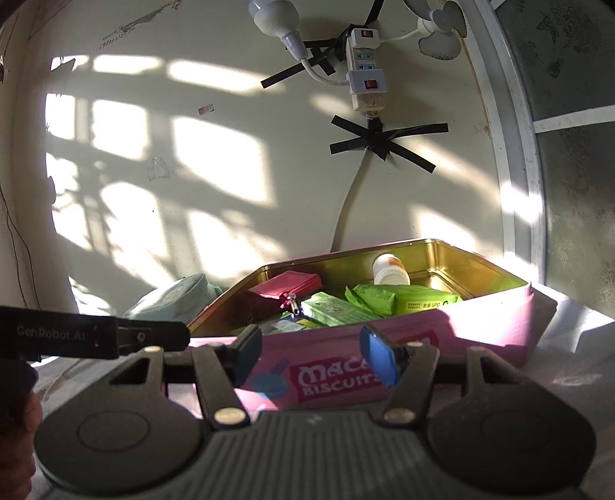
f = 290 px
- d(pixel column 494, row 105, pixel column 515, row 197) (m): 0.191
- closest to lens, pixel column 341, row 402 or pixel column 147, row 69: pixel column 341, row 402
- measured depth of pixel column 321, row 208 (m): 0.516
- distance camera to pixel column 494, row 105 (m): 0.419
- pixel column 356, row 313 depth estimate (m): 0.302
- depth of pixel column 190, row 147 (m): 0.492
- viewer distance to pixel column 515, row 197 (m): 0.458
